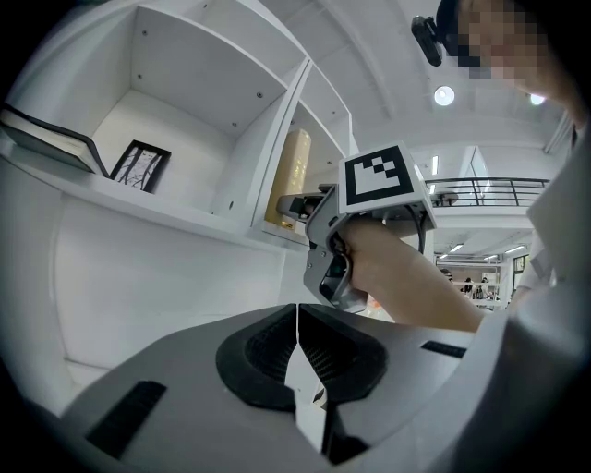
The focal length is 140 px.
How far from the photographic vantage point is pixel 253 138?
245mm

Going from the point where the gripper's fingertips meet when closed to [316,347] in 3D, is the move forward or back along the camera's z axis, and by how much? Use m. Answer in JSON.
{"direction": "back", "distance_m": 0.029}

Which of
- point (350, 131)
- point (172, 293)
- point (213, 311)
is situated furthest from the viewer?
point (350, 131)

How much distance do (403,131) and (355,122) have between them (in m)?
1.529

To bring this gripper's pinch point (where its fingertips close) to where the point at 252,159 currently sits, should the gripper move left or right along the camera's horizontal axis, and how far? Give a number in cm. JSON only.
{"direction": "left", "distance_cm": 7.8}

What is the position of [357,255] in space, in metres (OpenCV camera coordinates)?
(0.057, 0.018, 0.121)

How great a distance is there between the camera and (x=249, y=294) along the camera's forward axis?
0.427m

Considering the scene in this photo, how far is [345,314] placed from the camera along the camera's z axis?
8.4cm

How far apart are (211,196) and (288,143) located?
0.820 feet

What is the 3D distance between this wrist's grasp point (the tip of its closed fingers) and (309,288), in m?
0.031

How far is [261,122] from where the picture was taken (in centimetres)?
24.6

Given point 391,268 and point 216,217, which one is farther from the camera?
point 216,217

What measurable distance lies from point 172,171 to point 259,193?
29.5 cm

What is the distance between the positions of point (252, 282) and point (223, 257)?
0.420 feet

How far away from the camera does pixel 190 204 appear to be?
0.307m

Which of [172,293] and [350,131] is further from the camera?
[350,131]

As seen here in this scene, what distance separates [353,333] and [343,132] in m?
0.627

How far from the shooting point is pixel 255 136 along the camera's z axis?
241 millimetres

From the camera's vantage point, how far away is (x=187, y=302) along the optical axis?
0.293m

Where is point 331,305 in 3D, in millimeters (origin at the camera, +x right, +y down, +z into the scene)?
(34, 67, 124)

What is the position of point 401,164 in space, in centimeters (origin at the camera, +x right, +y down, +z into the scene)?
(8.1, -5.5, 8.6)

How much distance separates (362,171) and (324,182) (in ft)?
1.271

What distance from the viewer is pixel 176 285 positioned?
0.278 metres

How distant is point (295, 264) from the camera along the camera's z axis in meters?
0.490

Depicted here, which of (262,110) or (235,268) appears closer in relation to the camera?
(262,110)

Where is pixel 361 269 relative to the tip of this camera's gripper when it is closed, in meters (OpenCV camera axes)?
(0.049, -0.024, 0.004)

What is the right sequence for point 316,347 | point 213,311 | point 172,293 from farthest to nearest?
point 213,311 > point 172,293 > point 316,347
